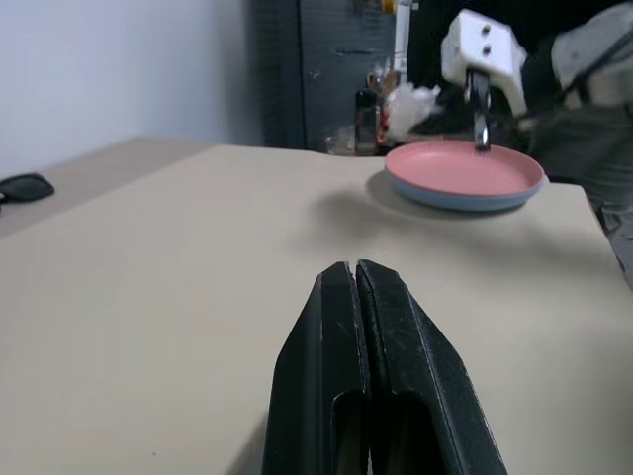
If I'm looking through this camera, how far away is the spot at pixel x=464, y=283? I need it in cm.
I'd say 31.4 centimetres.

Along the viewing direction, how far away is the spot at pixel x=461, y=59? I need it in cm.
Close to 29.0 centimetres.

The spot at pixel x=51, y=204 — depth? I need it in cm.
About 49.6 centimetres from the camera.

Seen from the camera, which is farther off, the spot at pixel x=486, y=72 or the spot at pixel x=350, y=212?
the spot at pixel x=350, y=212

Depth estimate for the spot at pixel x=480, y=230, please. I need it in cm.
The spot at pixel x=480, y=230 sits about 39.2 centimetres away.

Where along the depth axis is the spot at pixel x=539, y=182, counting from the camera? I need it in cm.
Its depth is about 42.9 centimetres.

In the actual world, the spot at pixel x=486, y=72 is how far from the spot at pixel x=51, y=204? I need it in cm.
~51.5 centimetres

